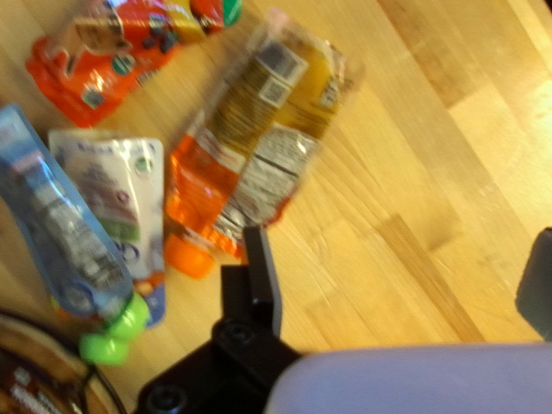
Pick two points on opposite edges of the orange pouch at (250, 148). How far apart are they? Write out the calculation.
Actual size: about 15.4 cm
Opposite edges: (171, 263), (325, 41)
Size in pixels = sqrt((325 - 171)^2 + (263 - 41)^2) = 270 px
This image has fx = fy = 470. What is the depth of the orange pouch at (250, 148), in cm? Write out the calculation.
Distance from the camera = focal length * actual size / size in pixels = 470 * 15.4 / 270 = 26.8 cm
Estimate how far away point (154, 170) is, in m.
0.282
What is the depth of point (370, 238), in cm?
29.6
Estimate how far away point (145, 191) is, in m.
0.284
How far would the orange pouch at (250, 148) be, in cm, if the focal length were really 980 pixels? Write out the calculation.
Distance from the camera = focal length * actual size / size in pixels = 980 * 15.4 / 270 = 55.9 cm
